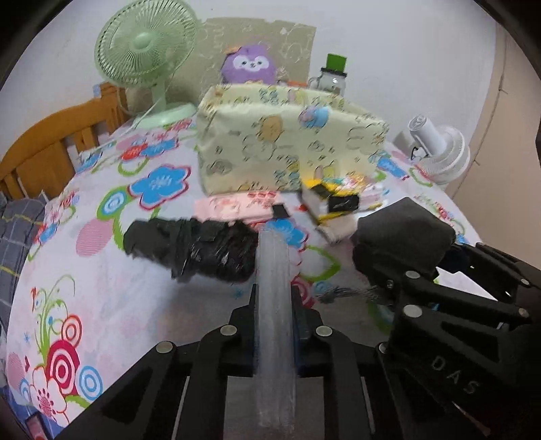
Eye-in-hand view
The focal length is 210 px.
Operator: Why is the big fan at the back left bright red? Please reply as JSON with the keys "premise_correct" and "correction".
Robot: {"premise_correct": false, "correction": "The fan at the back left is pale green, not red."}
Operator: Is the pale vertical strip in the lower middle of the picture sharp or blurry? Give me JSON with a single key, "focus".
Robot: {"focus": "blurry"}
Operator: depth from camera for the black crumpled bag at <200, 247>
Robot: 13.7 centimeters
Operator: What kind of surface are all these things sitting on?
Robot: They are on a table covered with a white cloth printed with colourful flowers and swirls.
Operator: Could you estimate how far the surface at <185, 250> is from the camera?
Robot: 13.2 centimeters
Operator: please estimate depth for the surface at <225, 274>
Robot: 13.7 centimeters
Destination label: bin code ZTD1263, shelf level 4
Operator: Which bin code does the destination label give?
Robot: The bin code on the label is ZTD1263.
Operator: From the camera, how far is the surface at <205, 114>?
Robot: 13.9 centimeters
